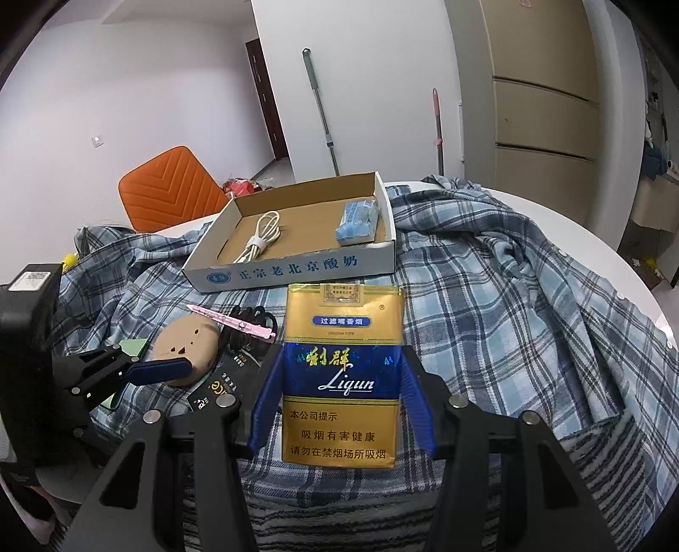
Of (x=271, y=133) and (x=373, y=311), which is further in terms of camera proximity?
(x=271, y=133)

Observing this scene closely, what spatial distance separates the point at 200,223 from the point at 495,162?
961 mm

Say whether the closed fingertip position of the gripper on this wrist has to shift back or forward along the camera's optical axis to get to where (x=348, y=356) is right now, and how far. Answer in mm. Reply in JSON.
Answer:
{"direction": "back", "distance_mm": 20}

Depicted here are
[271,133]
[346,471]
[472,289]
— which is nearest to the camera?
[346,471]

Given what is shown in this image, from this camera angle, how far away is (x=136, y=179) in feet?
2.236

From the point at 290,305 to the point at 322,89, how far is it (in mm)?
1359

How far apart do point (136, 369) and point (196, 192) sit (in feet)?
3.098

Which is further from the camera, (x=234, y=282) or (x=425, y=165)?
(x=425, y=165)

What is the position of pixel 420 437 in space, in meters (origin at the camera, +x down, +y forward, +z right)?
(0.050, 0.072, 0.027)

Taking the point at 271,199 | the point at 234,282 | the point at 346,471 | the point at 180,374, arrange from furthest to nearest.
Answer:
1. the point at 271,199
2. the point at 234,282
3. the point at 180,374
4. the point at 346,471

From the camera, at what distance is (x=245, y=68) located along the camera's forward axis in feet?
8.907

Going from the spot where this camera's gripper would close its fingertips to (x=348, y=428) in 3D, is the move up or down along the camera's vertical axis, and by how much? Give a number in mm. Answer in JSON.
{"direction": "down", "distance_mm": 26}

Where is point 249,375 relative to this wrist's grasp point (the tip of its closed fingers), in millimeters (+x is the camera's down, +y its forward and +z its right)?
(29, 42, -65)

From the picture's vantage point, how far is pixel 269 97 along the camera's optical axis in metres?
3.136

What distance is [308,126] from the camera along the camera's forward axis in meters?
1.193

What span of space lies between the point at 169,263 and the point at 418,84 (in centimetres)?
130.5

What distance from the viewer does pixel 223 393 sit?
16.3 centimetres

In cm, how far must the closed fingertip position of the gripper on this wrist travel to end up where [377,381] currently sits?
2.9

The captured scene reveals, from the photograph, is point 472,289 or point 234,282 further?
point 234,282

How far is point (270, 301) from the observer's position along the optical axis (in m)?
0.263

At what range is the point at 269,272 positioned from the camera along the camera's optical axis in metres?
0.263

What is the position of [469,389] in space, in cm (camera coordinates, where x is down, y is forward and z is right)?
(7.2, 15.1, 8.9)

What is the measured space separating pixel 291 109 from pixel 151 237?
1.142m

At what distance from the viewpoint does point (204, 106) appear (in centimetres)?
211.4

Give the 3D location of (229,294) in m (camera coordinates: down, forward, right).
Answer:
(0.012, 0.278, -0.123)

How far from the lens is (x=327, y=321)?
11.5cm

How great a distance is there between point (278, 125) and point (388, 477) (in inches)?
169.65
